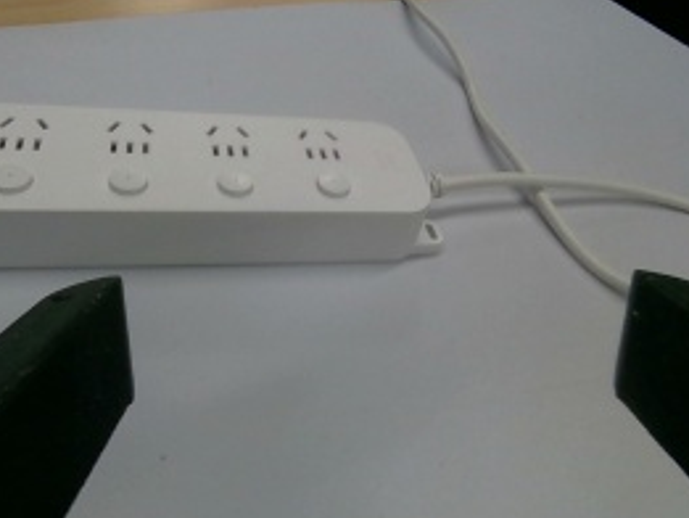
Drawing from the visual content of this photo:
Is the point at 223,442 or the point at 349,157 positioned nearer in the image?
the point at 223,442

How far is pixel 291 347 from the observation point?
0.732 feet

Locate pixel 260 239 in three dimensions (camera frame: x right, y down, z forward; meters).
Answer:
(-0.035, -0.008, 0.235)

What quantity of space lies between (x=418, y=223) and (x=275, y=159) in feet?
0.224

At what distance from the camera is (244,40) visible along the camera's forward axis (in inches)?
14.81

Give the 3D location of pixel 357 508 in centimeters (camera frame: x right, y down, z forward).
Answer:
(0.4, 8.1, 18.5)

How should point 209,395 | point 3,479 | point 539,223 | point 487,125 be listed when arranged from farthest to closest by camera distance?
point 487,125, point 539,223, point 209,395, point 3,479

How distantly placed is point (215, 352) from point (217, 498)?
0.055 metres

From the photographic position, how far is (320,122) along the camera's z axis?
27.6cm

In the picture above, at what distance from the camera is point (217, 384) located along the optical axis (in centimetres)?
20.4

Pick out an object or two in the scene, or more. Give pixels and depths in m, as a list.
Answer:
- power strip (180, 202): 0.219 m

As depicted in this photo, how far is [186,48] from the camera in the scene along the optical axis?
356 mm

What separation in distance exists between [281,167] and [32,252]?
0.104m

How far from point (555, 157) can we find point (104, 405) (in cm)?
33.5

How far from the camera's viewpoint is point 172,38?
361 mm

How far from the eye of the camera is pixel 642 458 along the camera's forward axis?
0.738 ft

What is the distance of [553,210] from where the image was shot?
0.311 metres

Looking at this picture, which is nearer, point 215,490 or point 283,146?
point 215,490
